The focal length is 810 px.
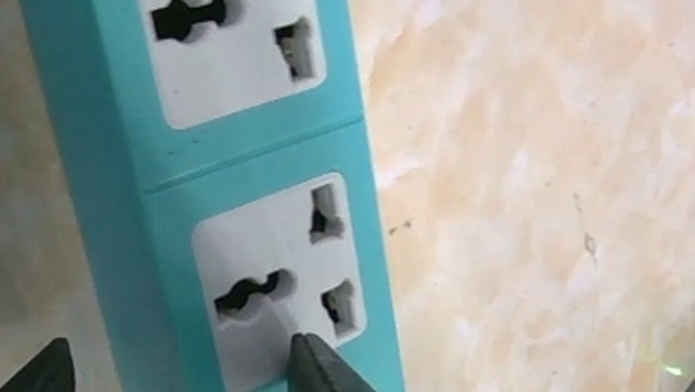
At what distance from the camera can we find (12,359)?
146mm

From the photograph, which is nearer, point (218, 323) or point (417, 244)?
point (218, 323)

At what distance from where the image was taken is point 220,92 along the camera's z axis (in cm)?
13.5

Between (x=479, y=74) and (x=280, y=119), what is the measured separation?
0.297ft

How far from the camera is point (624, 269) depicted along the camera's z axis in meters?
0.274

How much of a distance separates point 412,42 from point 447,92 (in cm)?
1.8

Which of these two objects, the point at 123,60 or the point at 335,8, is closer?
the point at 123,60

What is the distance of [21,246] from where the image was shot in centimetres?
14.5

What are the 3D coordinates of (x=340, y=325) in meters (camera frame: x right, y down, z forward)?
(-0.002, 0.026, 0.162)

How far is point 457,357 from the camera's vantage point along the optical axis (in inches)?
9.02

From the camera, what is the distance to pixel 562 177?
0.248 m

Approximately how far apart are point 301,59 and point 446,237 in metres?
0.088

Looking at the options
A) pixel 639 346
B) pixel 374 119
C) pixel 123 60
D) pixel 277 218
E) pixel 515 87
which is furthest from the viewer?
pixel 639 346

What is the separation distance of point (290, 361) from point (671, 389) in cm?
20.2

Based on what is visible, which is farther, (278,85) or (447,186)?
(447,186)

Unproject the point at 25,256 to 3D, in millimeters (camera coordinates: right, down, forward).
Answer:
(-61, 11, 146)

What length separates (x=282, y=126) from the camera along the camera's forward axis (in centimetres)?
14.4

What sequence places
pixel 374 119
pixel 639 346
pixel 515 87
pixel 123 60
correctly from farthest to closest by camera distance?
1. pixel 639 346
2. pixel 515 87
3. pixel 374 119
4. pixel 123 60

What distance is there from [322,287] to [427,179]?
0.067m

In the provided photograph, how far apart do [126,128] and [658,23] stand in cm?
19.4

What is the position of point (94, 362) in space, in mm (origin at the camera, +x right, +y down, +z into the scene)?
(-51, 34, 158)

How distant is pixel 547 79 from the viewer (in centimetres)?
23.8

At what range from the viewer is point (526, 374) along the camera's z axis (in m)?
0.250
